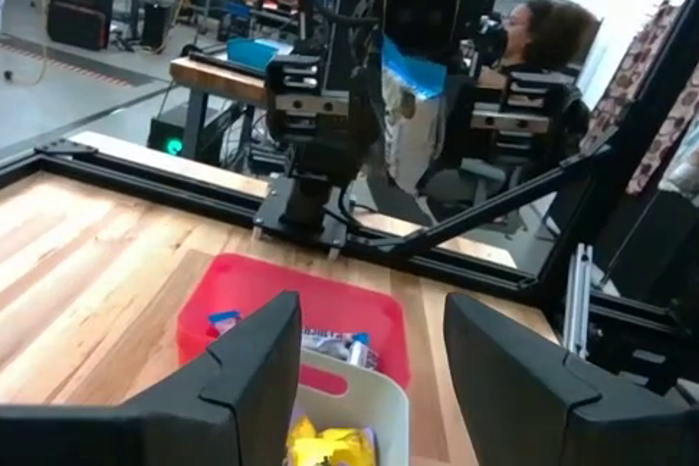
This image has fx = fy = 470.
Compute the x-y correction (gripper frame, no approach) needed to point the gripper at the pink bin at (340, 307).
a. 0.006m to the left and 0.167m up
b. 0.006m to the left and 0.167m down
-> b
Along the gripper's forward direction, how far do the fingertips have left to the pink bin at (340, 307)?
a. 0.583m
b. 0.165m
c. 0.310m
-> c
